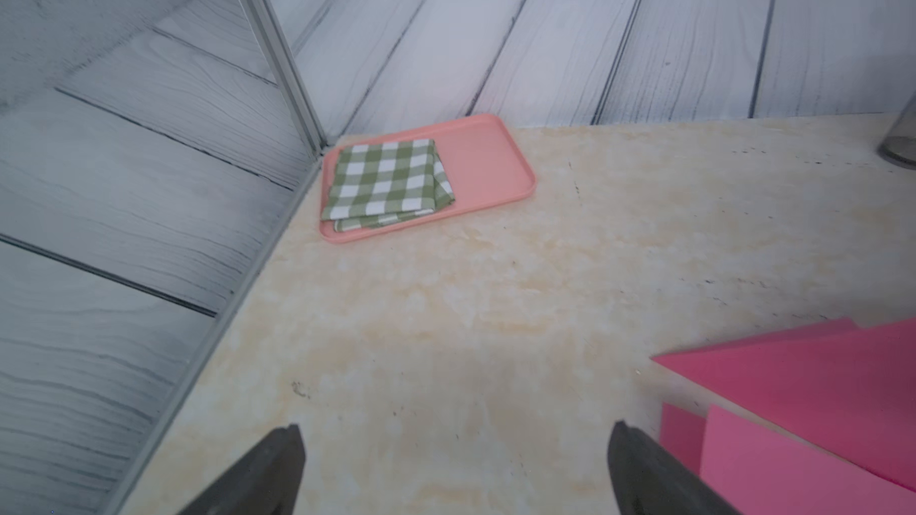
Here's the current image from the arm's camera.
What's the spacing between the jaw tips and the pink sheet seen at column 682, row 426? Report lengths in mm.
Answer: 261
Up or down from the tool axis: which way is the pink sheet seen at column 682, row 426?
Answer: down
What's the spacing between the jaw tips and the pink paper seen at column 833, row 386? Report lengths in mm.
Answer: 289
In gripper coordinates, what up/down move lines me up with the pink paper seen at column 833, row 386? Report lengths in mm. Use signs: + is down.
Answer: 92
